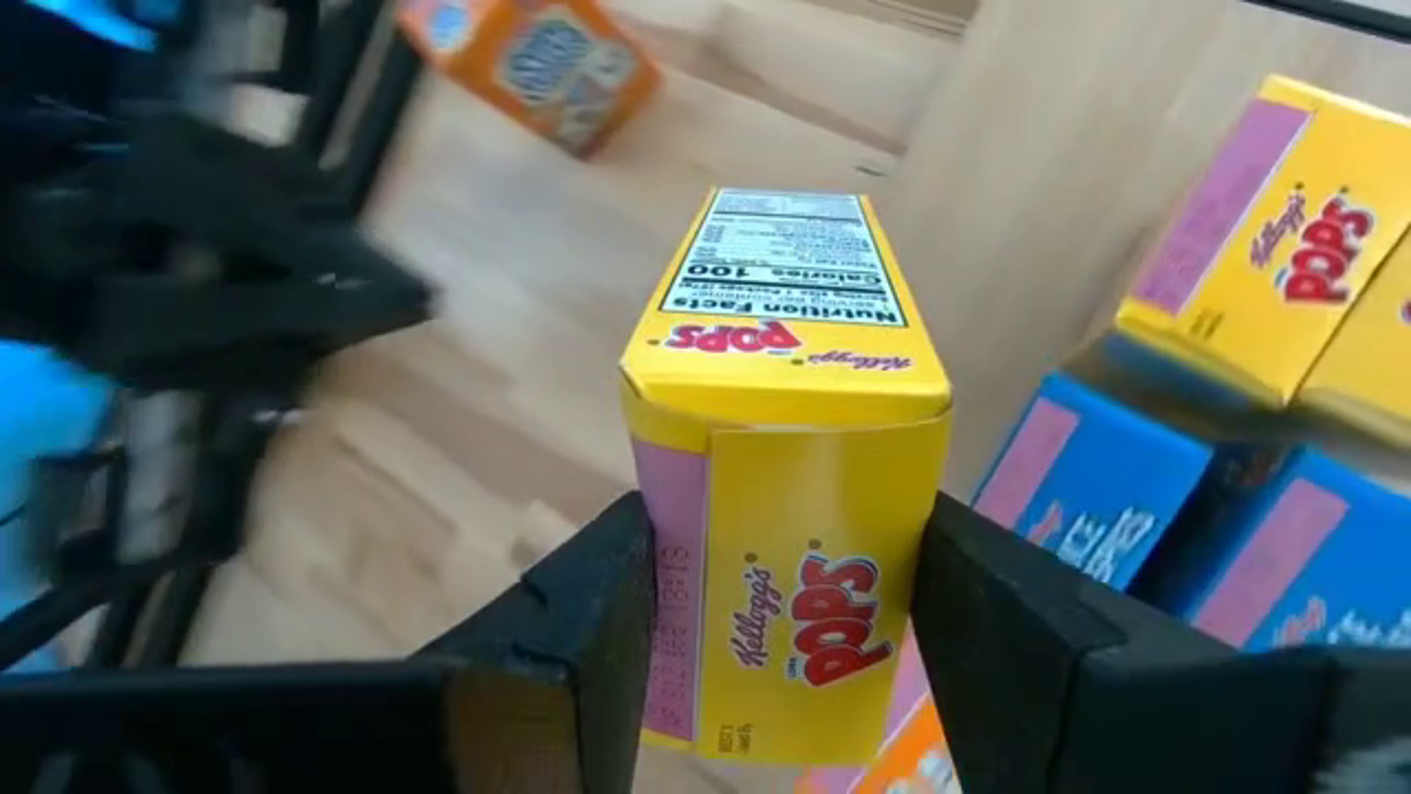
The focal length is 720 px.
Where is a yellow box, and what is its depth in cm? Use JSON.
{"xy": [785, 387], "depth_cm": 8.6}
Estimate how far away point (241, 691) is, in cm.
3.6
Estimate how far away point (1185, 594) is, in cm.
17.3
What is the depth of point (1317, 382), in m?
0.164
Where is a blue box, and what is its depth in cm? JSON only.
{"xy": [1090, 484], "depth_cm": 17.9}
